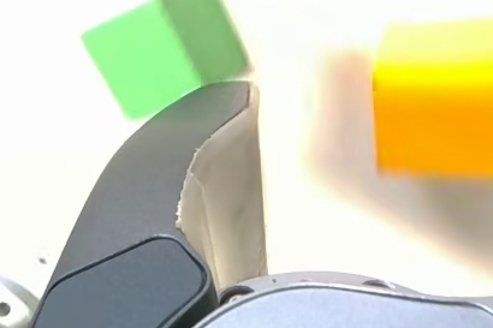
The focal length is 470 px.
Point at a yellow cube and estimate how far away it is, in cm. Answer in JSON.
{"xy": [446, 101], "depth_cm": 13.6}
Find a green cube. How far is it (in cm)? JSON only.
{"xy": [166, 47], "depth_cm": 16.1}
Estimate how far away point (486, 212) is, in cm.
19.5
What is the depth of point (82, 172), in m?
0.272
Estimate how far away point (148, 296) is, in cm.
6.5
